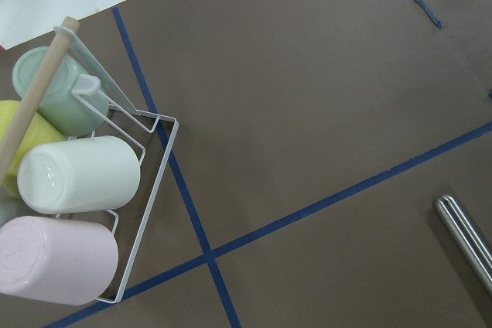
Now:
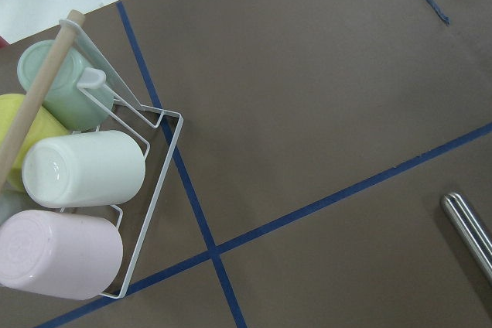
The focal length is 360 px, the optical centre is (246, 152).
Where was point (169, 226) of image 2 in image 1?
[165, 230]
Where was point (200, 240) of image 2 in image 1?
[196, 245]
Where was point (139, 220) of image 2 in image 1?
[135, 224]
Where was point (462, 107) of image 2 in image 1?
[454, 111]
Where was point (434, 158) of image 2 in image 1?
[427, 161]
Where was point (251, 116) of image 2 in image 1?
[245, 120]
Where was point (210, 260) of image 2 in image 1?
[206, 264]
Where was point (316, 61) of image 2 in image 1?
[310, 65]
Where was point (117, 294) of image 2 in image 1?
[113, 299]
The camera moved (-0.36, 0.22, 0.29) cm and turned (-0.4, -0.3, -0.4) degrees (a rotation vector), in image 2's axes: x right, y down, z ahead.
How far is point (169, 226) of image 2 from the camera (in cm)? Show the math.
Same point in image 1: (165, 230)
Lens distortion: small
Corrected for the turn = (165, 230) rotated by (0.4, 0.3, 0.4) degrees = (167, 227)
Shift in x = 167 - 169 = -2 px, too small to triangulate
Depth by eye ~ 42.5 cm
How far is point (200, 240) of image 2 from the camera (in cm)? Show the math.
Same point in image 1: (196, 245)
Lens distortion: small
Corrected for the turn = (196, 245) rotated by (0.4, 0.3, 0.4) degrees = (197, 242)
Shift in x = 197 - 200 = -3 px, too small to triangulate
Depth by eye ~ 41.7 cm
